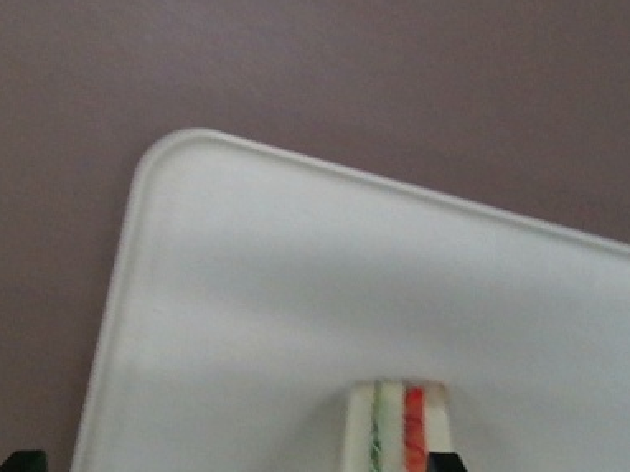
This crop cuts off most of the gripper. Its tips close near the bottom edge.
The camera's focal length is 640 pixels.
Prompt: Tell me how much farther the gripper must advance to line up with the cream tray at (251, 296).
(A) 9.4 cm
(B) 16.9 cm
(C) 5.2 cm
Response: B

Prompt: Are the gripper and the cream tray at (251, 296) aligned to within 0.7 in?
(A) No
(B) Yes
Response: B

